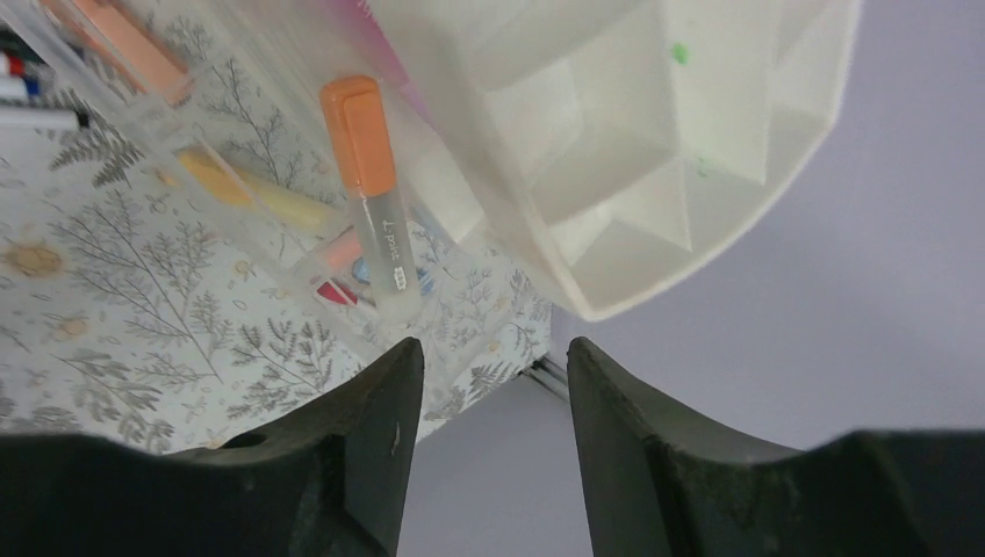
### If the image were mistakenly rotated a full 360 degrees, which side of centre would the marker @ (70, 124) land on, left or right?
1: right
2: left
2

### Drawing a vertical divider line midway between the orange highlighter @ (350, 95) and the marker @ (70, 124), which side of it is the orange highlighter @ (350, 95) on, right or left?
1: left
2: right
2

